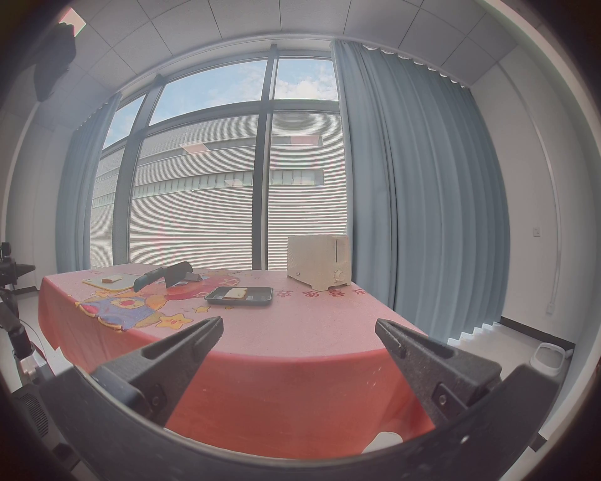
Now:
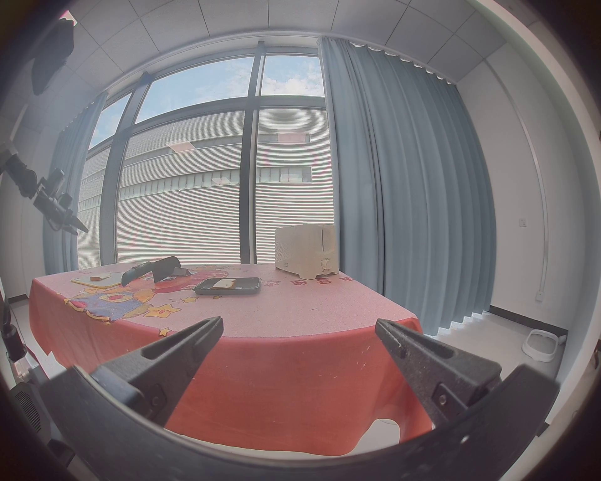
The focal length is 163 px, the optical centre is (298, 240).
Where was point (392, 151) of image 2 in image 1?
[407, 156]
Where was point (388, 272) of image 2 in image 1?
[400, 280]
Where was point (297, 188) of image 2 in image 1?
[309, 190]
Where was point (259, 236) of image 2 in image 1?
[271, 240]
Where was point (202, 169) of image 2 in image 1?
[215, 170]
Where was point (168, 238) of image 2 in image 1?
[180, 238]
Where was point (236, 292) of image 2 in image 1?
[249, 303]
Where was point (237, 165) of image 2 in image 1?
[250, 167]
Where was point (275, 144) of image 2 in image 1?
[288, 147]
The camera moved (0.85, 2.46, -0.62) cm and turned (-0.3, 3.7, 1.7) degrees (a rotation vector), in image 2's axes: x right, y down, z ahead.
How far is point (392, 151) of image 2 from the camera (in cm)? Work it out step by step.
Match in image 1: (407, 156)
Lens distortion: too large to triangulate
Depth ≈ 93.6 cm
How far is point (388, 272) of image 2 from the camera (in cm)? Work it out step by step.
Match in image 1: (400, 280)
Lens distortion: too large to triangulate
Depth ≈ 94.9 cm
